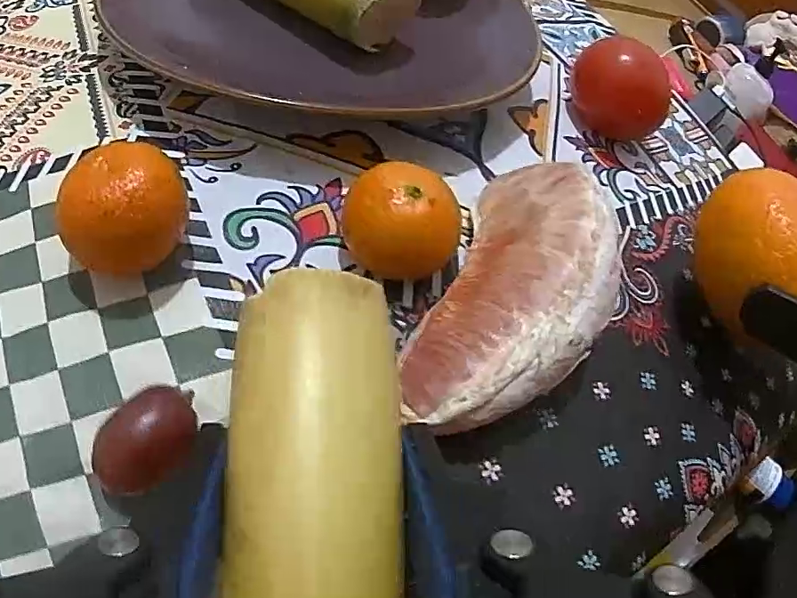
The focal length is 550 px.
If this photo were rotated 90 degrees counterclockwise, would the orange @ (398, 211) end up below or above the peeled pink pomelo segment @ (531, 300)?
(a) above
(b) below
b
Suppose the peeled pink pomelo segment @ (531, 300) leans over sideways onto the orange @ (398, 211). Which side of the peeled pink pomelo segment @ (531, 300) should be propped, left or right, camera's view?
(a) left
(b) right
a
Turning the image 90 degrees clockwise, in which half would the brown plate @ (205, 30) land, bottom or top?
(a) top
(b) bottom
a
